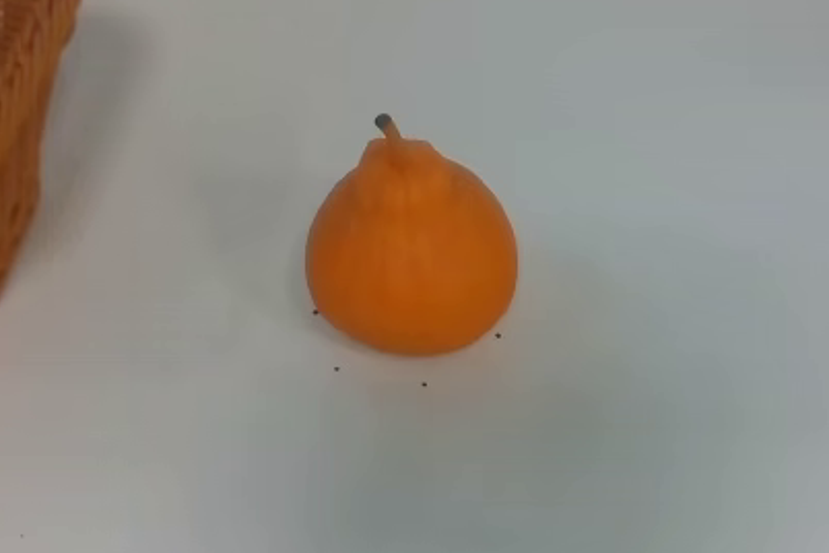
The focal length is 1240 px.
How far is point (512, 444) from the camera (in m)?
0.471
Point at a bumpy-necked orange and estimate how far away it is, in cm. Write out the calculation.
Location: (415, 256)
Edge pixels: (326, 200), (504, 313)
Size in the image = sqrt((504 - 326)^2 + (313 - 200)^2) = 211 px
Physical size: about 8.3 cm
Distance from the camera = focal length * physical size / size in the image = 1240 * 8.3 / 211 = 48.8 cm
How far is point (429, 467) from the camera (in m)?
0.465
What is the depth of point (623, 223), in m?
0.556
